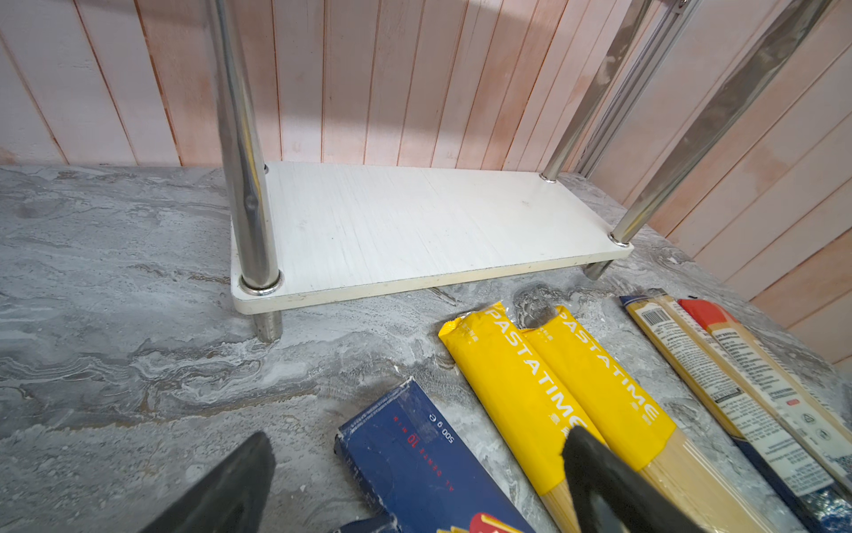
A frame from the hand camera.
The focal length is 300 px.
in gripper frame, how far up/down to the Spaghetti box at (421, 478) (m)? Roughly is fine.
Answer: down 0.11 metres
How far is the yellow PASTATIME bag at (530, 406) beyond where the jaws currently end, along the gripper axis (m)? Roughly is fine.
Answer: ~0.12 metres
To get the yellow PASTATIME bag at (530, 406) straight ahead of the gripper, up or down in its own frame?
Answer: down
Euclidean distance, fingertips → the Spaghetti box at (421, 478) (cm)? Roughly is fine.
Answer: ~12 centimetres
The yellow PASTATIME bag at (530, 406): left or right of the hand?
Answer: right
